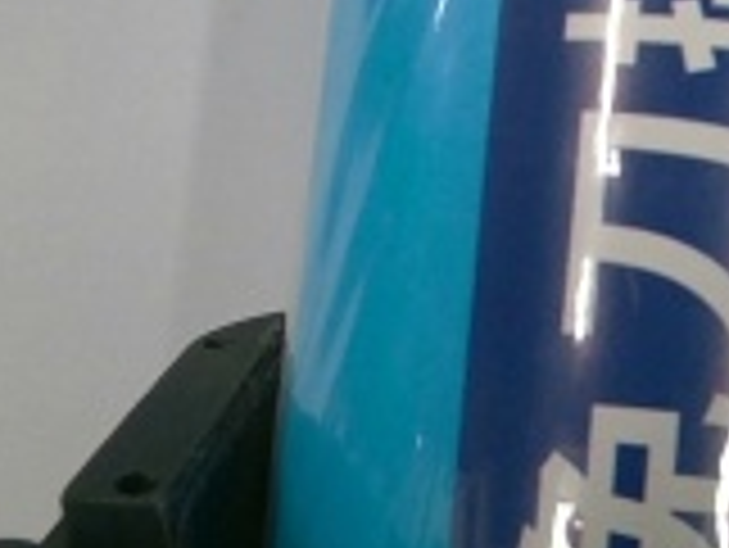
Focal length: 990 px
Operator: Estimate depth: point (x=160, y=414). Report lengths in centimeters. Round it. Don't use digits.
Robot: eight centimetres
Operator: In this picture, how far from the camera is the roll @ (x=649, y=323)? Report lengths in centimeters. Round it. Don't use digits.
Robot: six centimetres
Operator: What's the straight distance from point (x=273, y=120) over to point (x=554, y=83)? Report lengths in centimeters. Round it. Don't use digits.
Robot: seven centimetres
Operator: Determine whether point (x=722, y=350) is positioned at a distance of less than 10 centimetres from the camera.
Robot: yes
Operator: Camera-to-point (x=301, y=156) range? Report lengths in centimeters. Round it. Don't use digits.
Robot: twelve centimetres
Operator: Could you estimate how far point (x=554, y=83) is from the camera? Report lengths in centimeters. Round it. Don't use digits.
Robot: six centimetres
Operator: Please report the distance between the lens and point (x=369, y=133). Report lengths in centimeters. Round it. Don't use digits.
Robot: seven centimetres
